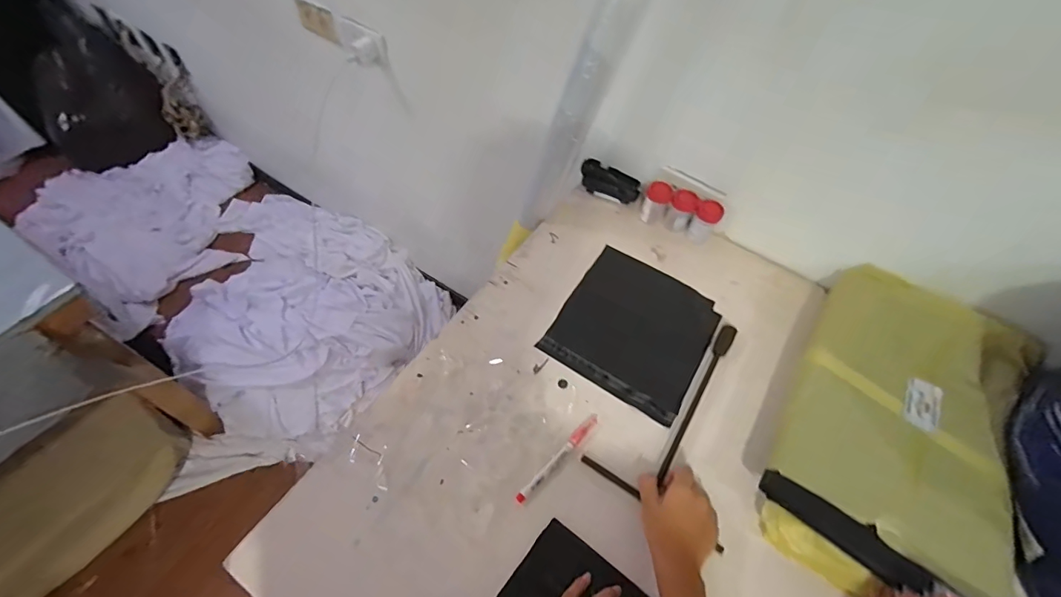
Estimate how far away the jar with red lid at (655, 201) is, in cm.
77.5
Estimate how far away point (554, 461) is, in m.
0.550
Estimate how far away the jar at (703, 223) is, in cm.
76.4
